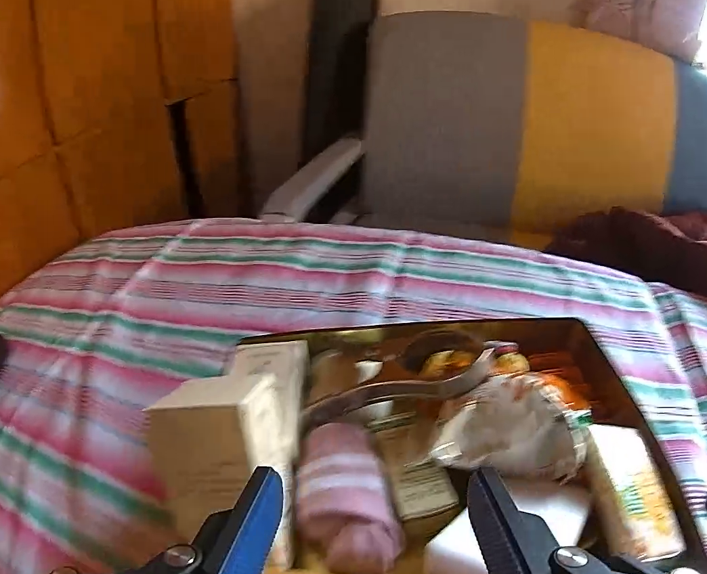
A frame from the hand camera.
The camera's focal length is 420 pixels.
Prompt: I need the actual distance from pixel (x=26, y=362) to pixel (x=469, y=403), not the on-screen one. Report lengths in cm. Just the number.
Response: 42.2

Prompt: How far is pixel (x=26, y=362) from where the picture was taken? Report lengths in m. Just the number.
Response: 0.329

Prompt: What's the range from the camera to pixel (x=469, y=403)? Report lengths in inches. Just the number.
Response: 8.4

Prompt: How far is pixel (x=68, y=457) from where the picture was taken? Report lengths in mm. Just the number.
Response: 235

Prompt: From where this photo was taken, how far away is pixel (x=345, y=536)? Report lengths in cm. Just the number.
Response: 16.9

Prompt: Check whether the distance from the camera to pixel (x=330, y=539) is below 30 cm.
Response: yep

